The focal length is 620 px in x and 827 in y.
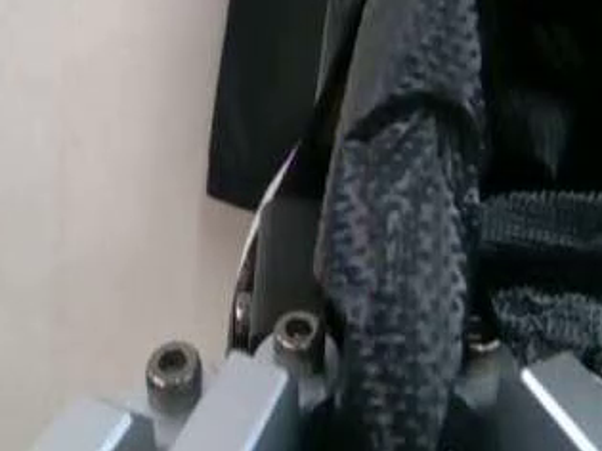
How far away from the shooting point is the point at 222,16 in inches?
14.37

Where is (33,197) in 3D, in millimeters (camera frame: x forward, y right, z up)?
(380, -164, 13)

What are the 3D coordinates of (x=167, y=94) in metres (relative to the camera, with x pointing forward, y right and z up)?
(0.375, -0.081, 0.060)

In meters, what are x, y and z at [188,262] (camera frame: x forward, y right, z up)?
(0.426, -0.076, -0.019)

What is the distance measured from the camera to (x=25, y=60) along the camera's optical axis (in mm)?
347

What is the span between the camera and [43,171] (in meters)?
0.375

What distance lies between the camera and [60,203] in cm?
38.6

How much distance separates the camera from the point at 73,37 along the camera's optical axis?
349 millimetres

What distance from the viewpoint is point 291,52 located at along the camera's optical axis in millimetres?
319

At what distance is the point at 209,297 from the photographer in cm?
44.1

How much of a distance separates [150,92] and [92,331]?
138 mm

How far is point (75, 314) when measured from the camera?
0.420 m

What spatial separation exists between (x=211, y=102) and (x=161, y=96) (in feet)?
0.100

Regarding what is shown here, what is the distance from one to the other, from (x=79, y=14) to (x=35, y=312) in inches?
6.18

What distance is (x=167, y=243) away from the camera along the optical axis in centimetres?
41.7
